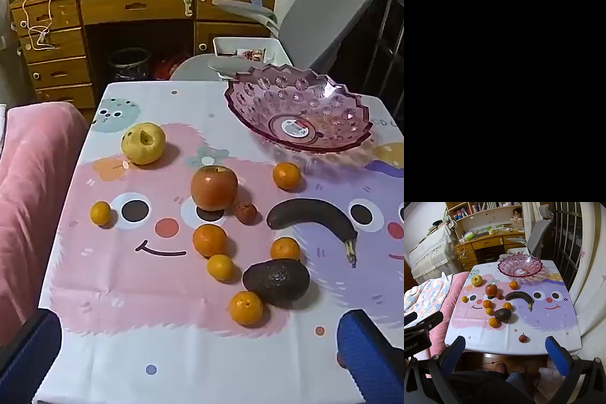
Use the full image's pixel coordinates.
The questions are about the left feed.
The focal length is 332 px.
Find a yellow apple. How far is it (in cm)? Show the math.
Location: (143, 143)
Opposite edges: (121, 149), (165, 139)
Apparent size = √((165 − 121)² + (149 − 139)²) = 45 px
Real size ≈ 7.2 cm
Depth = focal length × real size ÷ apparent size = 332 × 7.2 ÷ 45 = 53.1 cm
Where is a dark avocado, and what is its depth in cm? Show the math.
Location: (275, 281)
Opposite edges: (242, 282), (309, 282)
Apparent size = 309 − 242 = 67 px
Real size ≈ 8.2 cm
Depth = focal length × real size ÷ apparent size = 332 × 8.2 ÷ 67 = 40.6 cm
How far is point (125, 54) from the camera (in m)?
1.648
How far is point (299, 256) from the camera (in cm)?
41.9
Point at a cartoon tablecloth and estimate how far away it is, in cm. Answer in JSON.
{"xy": [197, 364], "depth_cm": 35.9}
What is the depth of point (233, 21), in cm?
120.7
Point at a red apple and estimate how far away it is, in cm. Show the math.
Location: (213, 188)
Opposite edges: (190, 187), (237, 187)
Apparent size = 237 − 190 = 47 px
Real size ≈ 6.4 cm
Depth = focal length × real size ÷ apparent size = 332 × 6.4 ÷ 47 = 45.2 cm
